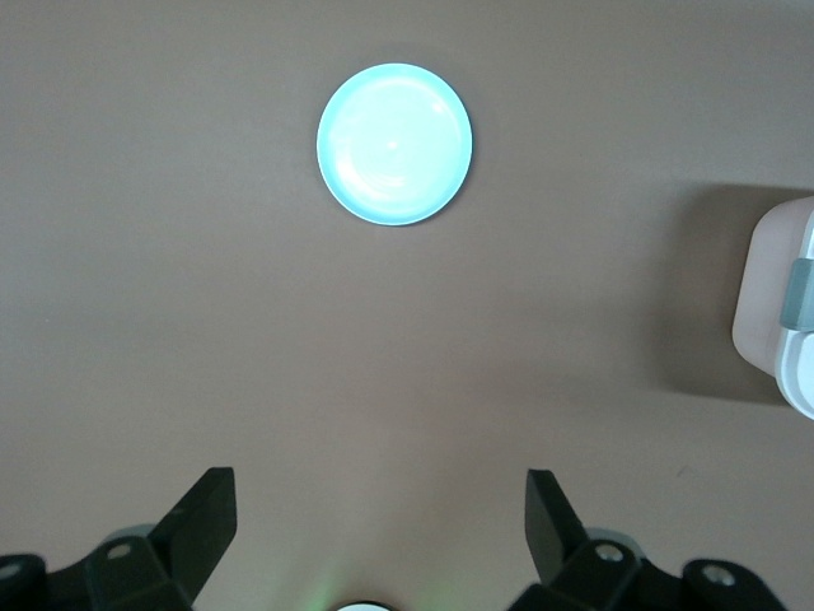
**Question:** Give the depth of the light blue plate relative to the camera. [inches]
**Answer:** 23.3

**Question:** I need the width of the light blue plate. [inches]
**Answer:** 7.2

